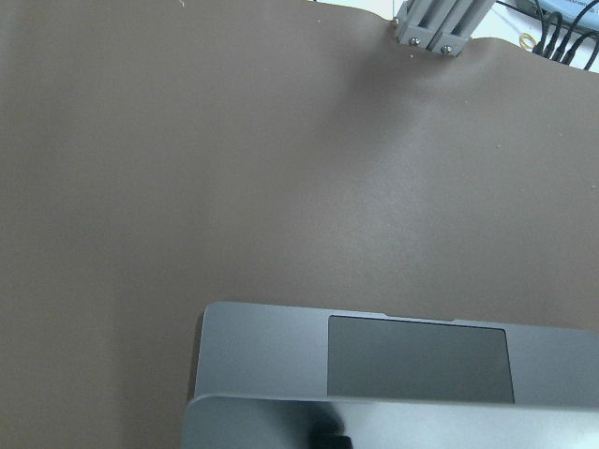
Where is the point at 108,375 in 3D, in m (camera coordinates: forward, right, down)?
(0.269, -0.118, 0.093)

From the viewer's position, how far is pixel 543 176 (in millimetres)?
398

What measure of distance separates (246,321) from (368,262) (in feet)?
0.340

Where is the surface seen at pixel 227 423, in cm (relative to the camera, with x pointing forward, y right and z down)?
(22.4, -3.7, 10.2)

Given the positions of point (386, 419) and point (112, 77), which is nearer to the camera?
point (386, 419)

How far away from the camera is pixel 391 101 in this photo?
392 mm

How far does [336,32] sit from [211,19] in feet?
0.376

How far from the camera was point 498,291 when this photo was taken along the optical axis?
34.6 cm

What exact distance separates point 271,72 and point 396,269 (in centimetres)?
19.7

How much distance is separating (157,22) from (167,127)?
102 millimetres

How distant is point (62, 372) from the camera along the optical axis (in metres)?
0.264

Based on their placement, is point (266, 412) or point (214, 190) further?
point (214, 190)

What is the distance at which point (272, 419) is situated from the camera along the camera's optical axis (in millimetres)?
212

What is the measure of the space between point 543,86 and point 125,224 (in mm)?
415

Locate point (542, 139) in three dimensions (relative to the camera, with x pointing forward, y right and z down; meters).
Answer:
(0.415, 0.231, -0.081)

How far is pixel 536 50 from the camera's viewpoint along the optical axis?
53.6 cm

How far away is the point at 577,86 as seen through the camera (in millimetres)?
450

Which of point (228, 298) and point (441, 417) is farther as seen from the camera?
point (228, 298)

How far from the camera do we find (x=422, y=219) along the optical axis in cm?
35.5

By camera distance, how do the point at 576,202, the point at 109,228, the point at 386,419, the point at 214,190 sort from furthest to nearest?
1. the point at 576,202
2. the point at 214,190
3. the point at 109,228
4. the point at 386,419

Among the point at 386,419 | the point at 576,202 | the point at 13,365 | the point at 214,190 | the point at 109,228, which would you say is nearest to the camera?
the point at 386,419

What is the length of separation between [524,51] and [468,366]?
33.4 cm

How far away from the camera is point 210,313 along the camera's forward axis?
289 millimetres
